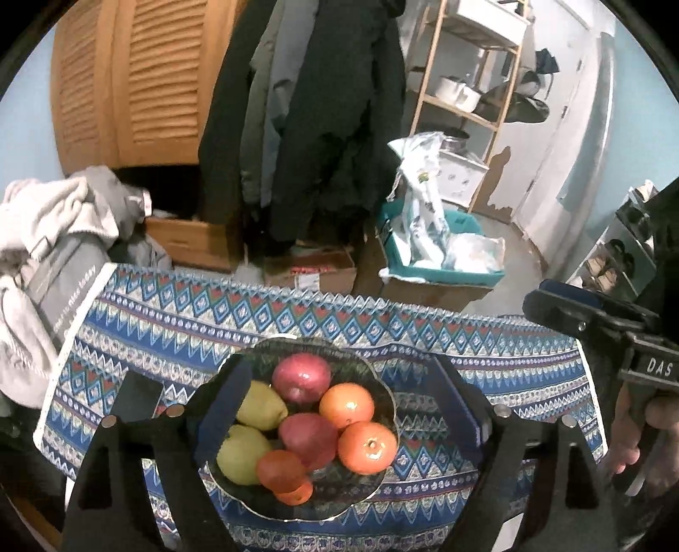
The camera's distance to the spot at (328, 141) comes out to 18 inches.
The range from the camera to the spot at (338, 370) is 13 inches.
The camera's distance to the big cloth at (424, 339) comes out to 16 inches.
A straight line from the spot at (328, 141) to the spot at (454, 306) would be 22 inches long.
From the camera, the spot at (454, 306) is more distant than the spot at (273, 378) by 16 inches.
